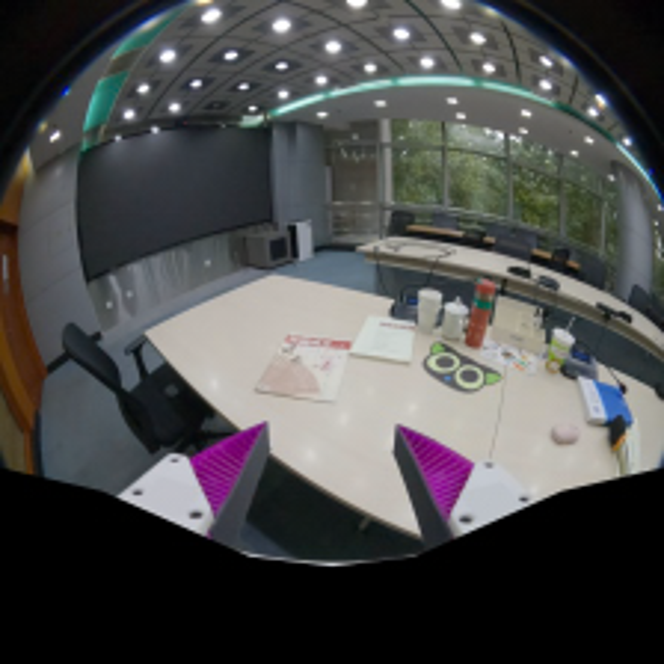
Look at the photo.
Which sits in front relative to the camera, the long pale table at pixel (268, 327) or the red can at pixel (484, 306)?
A. the red can
B. the long pale table
A
Which sits in front relative to the camera, the black office chair at pixel (120, 386) or pixel (214, 422)?
A. pixel (214, 422)
B. the black office chair at pixel (120, 386)
B
Which sits in front relative to the camera, pixel (241, 125) or the white sheet at pixel (383, 342)?
A. pixel (241, 125)
B. the white sheet at pixel (383, 342)
B
Which sits in front relative to the camera, pixel (114, 303) or pixel (452, 238)?
A. pixel (114, 303)
B. pixel (452, 238)
A
Which sits in front relative to the camera, pixel (540, 351) or pixel (425, 410)?
A. pixel (425, 410)
B. pixel (540, 351)
A
